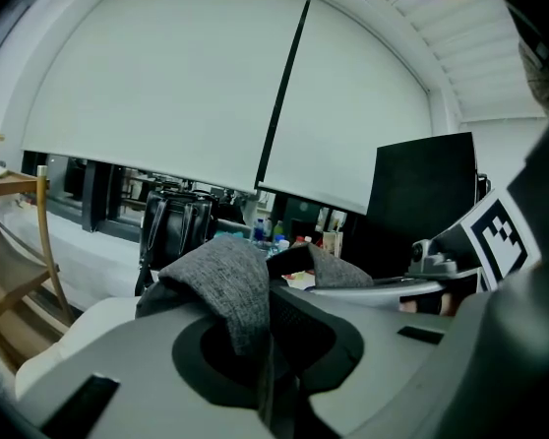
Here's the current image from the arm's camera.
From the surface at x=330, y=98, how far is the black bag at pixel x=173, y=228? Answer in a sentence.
My estimate is 94.4 centimeters.
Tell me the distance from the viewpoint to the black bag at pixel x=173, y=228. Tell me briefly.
44.7 centimeters, roughly.
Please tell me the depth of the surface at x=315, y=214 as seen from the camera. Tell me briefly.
Close to 132.3 centimeters.
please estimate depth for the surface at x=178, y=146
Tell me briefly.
Close to 47.8 centimeters.
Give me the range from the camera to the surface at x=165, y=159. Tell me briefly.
Approximately 47.3 centimeters.
